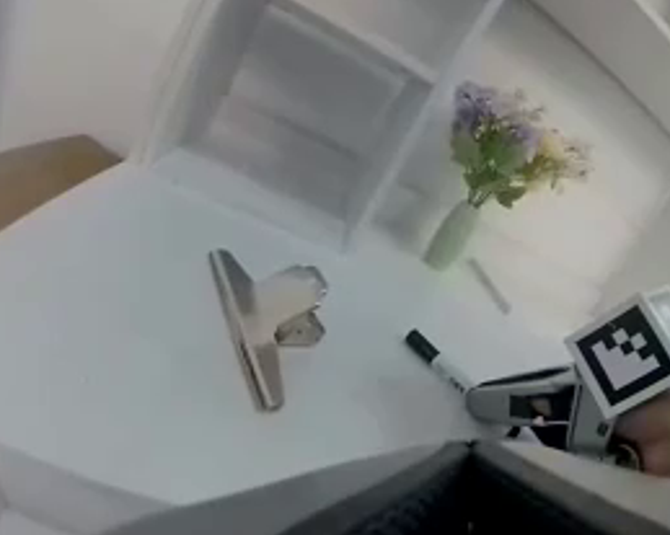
what depth is the point at (549, 63) at
Use centimetres. A rough figure will do.
61
Give me the depth of the clip seen at (262, 321). Use centimetres. A rough figure will do.
31
At what distance from the camera does the point at (368, 146) appear (centimetres)? A rough figure will do.
70
Say the depth of the point at (306, 399). Use centimetres. A rough figure will do.
28
Compare the point at (596, 306) with the point at (234, 337): which one is closer to the camera?
point at (234, 337)
